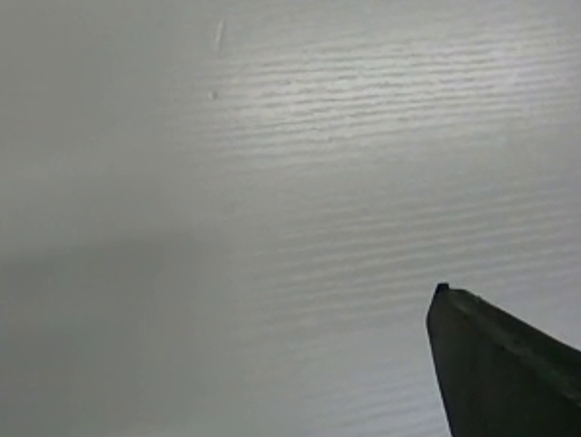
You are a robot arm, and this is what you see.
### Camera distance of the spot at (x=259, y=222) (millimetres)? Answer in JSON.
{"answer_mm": 270}

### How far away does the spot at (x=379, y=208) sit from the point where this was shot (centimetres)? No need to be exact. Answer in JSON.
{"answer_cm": 28}

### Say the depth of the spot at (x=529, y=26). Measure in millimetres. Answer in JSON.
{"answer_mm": 286}

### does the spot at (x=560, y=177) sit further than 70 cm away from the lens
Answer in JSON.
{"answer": false}

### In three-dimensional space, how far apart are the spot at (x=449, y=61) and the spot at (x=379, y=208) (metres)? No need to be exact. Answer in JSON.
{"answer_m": 0.06}

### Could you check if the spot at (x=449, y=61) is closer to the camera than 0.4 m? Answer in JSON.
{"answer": true}

